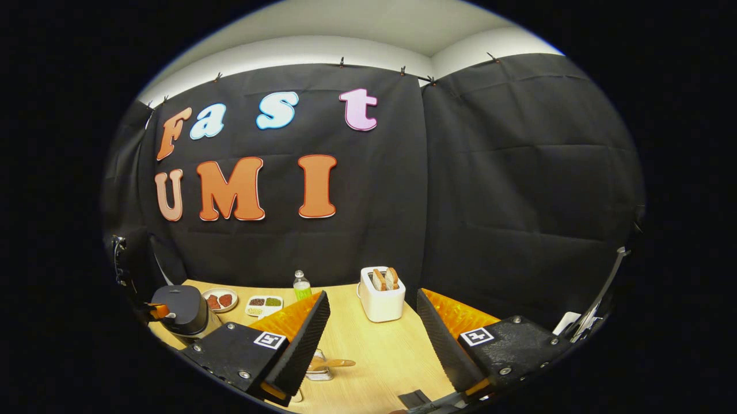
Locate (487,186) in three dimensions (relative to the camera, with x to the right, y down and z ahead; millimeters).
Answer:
(502, -117, 657)

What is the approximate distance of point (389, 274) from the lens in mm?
575

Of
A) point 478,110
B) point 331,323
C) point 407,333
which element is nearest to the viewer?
point 407,333

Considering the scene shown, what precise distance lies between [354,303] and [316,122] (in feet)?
3.056

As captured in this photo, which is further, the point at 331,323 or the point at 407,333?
the point at 331,323

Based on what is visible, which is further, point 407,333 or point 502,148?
point 502,148

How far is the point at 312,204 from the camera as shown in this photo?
80.2 centimetres

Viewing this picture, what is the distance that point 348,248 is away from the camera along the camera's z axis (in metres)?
0.882

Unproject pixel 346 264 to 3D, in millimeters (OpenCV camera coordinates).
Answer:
(-110, 311, 891)

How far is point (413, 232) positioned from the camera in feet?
3.190

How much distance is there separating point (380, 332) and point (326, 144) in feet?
2.920

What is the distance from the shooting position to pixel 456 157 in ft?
2.606

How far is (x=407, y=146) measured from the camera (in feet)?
2.968

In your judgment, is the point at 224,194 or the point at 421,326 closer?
the point at 421,326

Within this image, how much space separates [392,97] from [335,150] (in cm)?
50.6

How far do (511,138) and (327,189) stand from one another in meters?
0.844

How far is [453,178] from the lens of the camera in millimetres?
822

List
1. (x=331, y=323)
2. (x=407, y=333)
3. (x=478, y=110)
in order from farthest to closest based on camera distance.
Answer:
(x=478, y=110)
(x=331, y=323)
(x=407, y=333)

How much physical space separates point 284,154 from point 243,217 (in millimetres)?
372

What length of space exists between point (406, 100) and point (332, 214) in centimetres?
84.0

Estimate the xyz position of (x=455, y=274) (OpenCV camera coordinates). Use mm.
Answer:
(428, 357, 783)

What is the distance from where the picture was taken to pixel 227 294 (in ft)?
1.928

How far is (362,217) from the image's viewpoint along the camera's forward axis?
0.879 m
